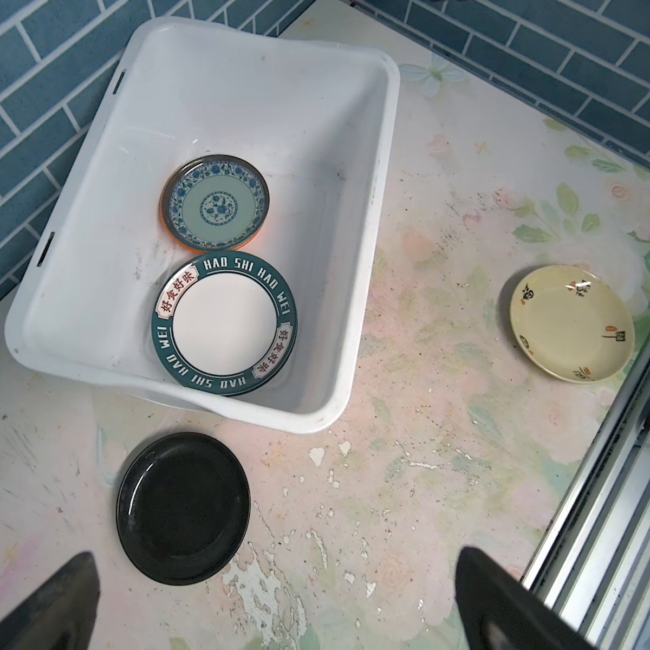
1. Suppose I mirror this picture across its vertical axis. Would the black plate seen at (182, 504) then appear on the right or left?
Right.
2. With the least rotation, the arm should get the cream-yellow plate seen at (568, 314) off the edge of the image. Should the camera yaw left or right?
Left.
